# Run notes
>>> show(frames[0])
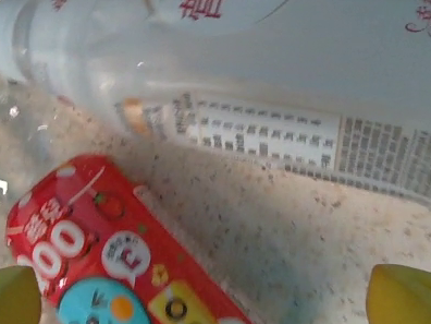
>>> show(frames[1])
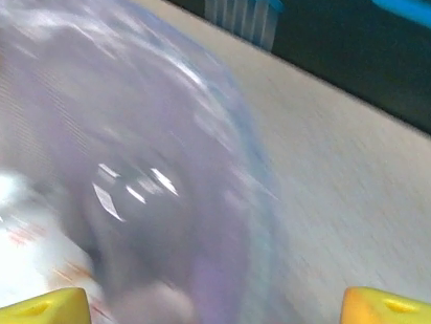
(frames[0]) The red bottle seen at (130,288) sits 15.4 centimeters from the camera.
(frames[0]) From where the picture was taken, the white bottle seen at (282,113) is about 12.7 centimeters away.
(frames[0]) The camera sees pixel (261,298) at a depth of 19.7 centimeters.
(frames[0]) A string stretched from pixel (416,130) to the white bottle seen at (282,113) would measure 3.6 centimeters.
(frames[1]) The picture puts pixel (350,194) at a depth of 49.2 centimeters.
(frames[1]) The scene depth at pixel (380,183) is 50.2 centimeters.
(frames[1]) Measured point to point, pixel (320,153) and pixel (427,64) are 16.4 centimeters apart.
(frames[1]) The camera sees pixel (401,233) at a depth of 46.5 centimeters.
